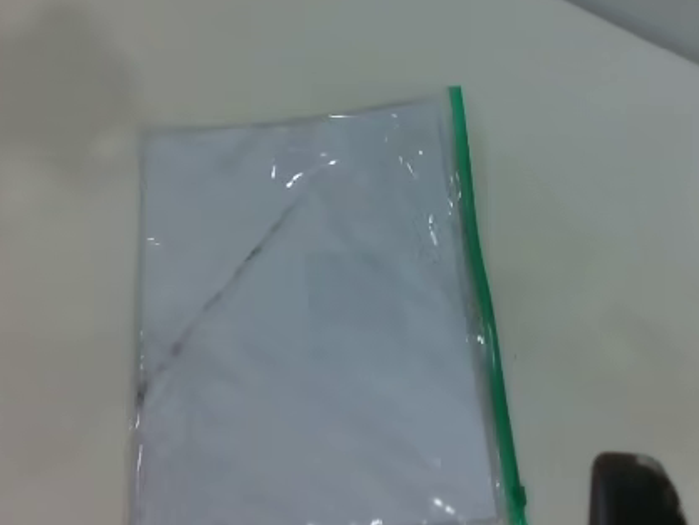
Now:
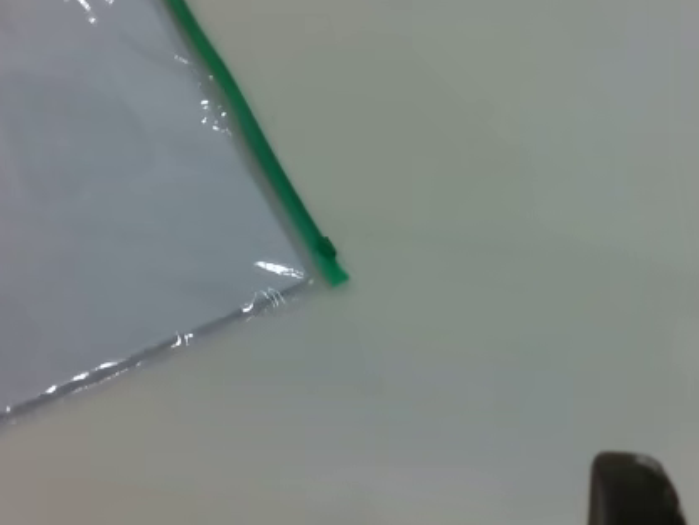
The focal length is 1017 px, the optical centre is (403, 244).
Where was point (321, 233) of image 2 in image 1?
[519, 481]
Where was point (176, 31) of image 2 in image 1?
[462, 252]
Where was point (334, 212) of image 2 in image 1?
[535, 464]
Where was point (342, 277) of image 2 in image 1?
out of view
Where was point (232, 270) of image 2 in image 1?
[436, 487]
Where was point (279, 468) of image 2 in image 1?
out of view
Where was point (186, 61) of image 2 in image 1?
[461, 282]
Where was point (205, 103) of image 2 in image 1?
[463, 326]
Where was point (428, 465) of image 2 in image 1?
out of view
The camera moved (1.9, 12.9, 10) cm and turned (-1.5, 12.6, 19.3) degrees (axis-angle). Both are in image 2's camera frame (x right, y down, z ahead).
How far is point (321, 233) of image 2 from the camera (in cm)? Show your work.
In image 1: (519, 481)
Lens distortion: small
Without the rotation = (519, 481) rotated by (1.5, -12.6, -19.3) degrees = (365, 438)
Shift in y = 438 - 233 = 205 px
Pixels from centre = 438 - 244 = 194 px
Depth = (focal length * move down - pixels from centre * move ahead) / shift = (1017 * 12.9 - 194 * 10) / 205 = (13119.3 - 1940) / 205 = 11179.3 / 205 = 54.5 cm
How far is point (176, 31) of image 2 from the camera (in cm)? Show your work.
In image 1: (462, 252)
Lens distortion: small
Without the rotation = (462, 252) rotated by (1.5, -12.6, -19.3) degrees = (236, 243)
Shift in y = 243 - 31 = 212 px
Pixels from centre = 243 - 244 = -1 px
Depth = (focal length * move down - pixels from centre * move ahead) / shift = (1017 * 12.9 - (-1) * 10) / 212 = (13119.3 - (-10)) / 212 = 13129.3 / 212 = 61.9 cm
